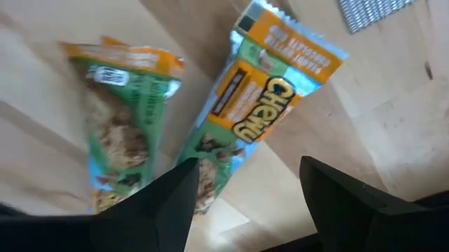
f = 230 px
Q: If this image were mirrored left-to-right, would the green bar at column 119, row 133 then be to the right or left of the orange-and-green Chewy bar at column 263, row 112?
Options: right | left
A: right
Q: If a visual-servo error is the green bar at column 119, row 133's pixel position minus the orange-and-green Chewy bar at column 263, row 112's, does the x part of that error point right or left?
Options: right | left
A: left
